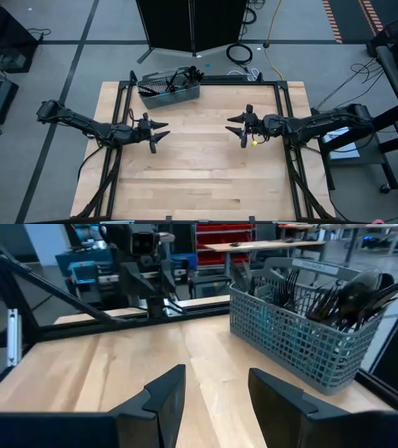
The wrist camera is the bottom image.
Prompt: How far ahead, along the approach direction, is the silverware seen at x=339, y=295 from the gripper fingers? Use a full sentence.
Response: The along-axis distance from the fingertips to the silverware seen at x=339, y=295 works out to 22 centimeters.

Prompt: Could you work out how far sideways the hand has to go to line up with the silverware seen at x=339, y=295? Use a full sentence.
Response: Relative to the jaws, the side-to-side position of the silverware seen at x=339, y=295 is 20 centimeters to the right.

